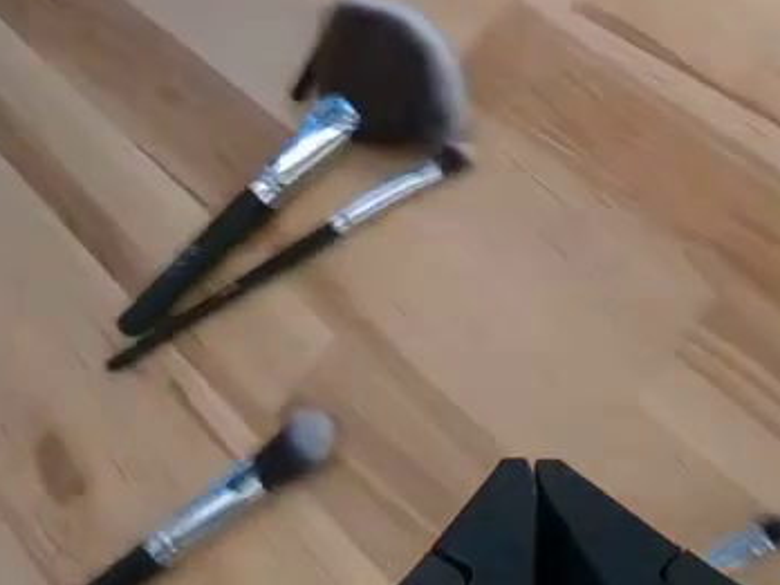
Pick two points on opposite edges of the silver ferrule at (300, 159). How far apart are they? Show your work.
Actual size ≈ 4.4 cm
Edges: (266, 202), (347, 102)
Size in pixels = √((347 − 266)² + (202 − 102)²) = 129 px
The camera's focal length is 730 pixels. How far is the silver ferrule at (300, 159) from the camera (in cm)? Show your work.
Distance from the camera = focal length × actual size / size in pixels = 730 × 4.4 / 129 = 24.9 cm
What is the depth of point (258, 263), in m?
0.258
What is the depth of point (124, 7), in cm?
30.9
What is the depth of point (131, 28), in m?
0.305
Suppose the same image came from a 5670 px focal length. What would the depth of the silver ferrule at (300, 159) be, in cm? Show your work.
Distance from the camera = focal length × actual size / size in pixels = 5670 × 4.4 / 129 = 193.4 cm
